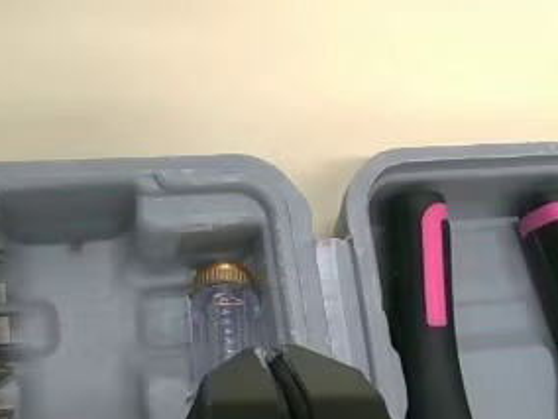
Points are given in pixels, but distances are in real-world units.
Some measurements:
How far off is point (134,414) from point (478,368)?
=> Roughly 7.4 centimetres.
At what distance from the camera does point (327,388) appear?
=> Depth: 7.8 centimetres.
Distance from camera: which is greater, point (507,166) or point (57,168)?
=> Point (507,166) is further away.
